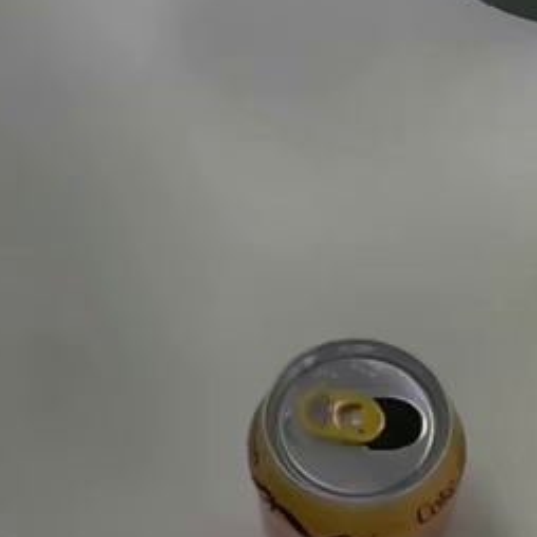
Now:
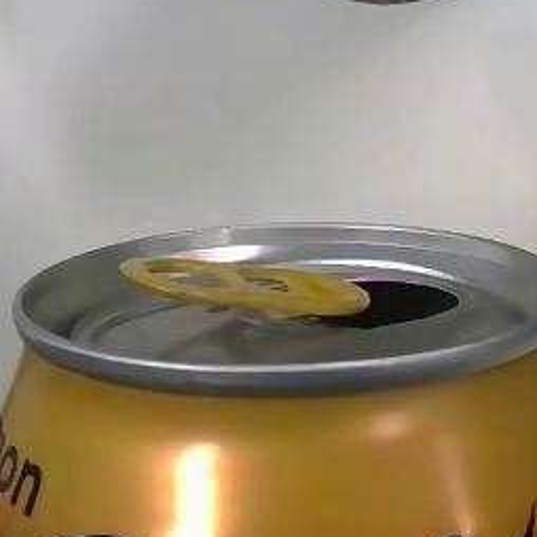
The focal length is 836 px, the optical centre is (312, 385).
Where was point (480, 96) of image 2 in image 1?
out of view
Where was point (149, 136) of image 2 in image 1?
[265, 43]
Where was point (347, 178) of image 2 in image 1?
[442, 136]
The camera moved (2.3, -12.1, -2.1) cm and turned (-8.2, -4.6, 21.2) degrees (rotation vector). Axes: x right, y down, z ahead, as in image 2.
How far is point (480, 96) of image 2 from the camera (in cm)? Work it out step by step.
Same point in image 1: out of view, so can't triangulate
Depth ≈ 48.0 cm
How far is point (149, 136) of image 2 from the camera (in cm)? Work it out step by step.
Same point in image 1: (265, 43)
Lens distortion: small
Corrected for the turn = (265, 43) rotated by (8.2, 4.6, -21.2) degrees = (179, -69)
Parallax in y = -69 − 136 = -205 px
Pixels from centre = -69 − 385 = -454 px
Depth = (focal length × move down − pixels from centre × move ahead) ÷ parallax = (836 × (-12.1) − (-454) × (-2.1)) ÷ (-205) = (-10115.6 − 953.4) ÷ (-205) = -11069 ÷ (-205) = 54.0 cm
